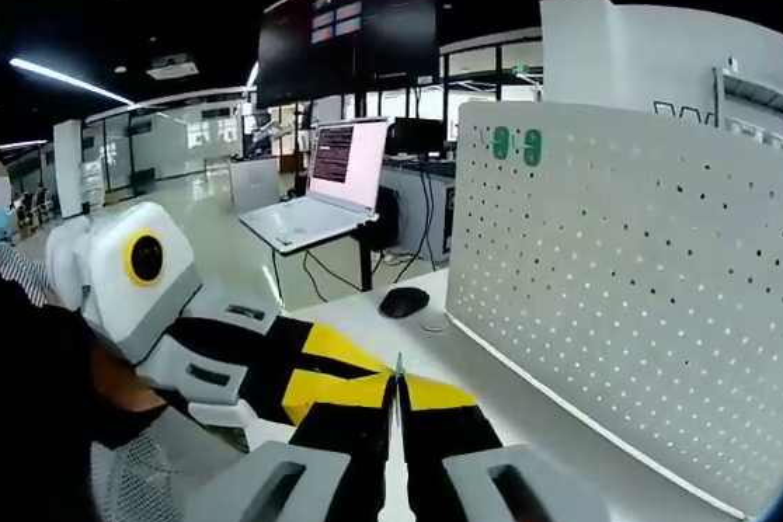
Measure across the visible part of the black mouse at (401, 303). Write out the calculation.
True size ≈ 8.9 cm
Edges: (380, 303), (427, 303)
Size in the image = 427 - 380 = 47 px
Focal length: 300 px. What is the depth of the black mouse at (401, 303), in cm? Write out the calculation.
Depth = focal length · true size / size in the image = 300 · 8.9 / 47 = 56.8 cm
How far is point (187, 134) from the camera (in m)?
4.74
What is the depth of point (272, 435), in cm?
27.9
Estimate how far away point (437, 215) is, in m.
2.47
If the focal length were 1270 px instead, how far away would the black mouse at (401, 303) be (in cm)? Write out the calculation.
Depth = focal length · true size / size in the image = 1270 · 8.9 / 47 = 240.5 cm
